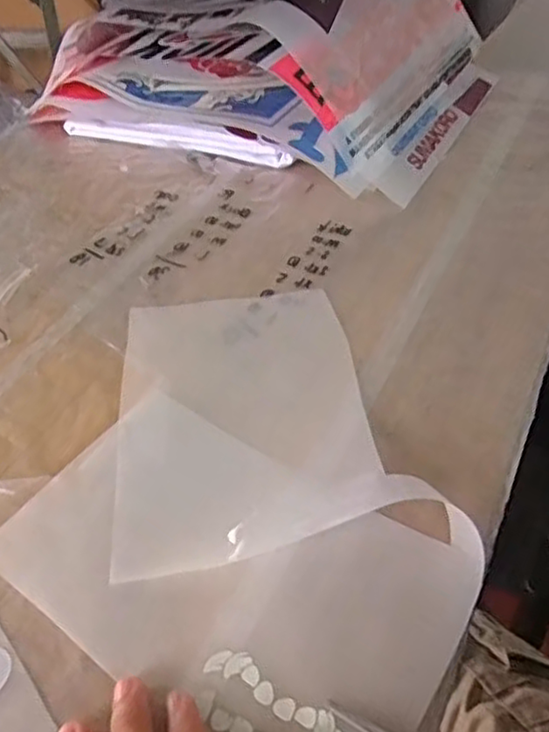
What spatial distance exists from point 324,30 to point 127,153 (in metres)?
0.219

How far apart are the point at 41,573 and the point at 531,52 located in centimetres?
70.7

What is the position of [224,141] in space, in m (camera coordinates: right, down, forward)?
(-0.044, -0.199, 0.580)

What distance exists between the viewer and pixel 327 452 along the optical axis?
0.345 metres

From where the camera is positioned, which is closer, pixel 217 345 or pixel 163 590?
pixel 163 590

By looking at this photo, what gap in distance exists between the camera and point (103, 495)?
337mm

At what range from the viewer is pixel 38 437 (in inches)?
14.57

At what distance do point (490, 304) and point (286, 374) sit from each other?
13.3 cm

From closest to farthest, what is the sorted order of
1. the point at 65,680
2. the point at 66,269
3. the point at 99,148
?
the point at 65,680 < the point at 66,269 < the point at 99,148

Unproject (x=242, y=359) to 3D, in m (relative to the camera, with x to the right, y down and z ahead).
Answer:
(-0.019, -0.004, 0.404)

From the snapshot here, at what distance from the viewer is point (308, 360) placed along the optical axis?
1.314 ft

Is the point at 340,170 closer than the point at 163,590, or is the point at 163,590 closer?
the point at 163,590

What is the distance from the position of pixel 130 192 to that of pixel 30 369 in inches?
8.53

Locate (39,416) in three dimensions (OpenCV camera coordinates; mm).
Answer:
(-135, 29, 381)

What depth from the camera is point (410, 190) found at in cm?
52.2

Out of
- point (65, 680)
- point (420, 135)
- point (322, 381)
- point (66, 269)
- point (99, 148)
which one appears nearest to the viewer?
point (65, 680)

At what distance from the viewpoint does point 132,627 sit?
0.955 ft

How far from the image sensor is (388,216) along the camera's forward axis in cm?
50.7

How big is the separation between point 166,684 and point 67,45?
574 mm

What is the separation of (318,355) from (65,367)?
15.6cm

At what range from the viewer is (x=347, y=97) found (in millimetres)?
510

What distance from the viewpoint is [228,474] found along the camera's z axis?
1.124 ft

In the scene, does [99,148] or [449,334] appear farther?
[99,148]
